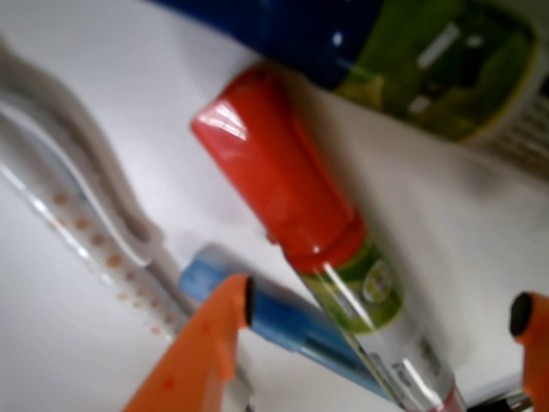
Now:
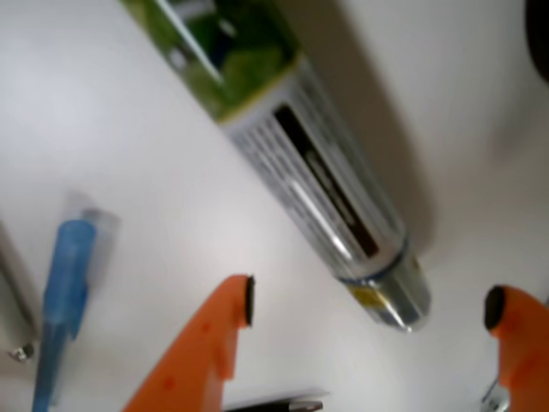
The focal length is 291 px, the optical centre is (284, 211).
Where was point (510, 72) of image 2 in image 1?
out of view
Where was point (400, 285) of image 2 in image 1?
on the gripper
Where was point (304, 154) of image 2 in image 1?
moved
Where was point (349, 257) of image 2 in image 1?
moved
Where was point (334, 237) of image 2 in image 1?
moved
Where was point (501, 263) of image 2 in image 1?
out of view
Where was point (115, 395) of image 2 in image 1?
out of view
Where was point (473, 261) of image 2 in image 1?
out of view
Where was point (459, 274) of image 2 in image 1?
out of view
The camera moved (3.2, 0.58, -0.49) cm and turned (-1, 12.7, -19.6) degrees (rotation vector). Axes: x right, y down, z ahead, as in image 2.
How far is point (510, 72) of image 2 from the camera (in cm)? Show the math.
Match in image 1: out of view, so can't triangulate
Depth ~ 6.2 cm
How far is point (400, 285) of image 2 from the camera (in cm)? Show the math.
Match in image 1: it moves with the camera, so can't triangulate
Depth ~ 6.9 cm
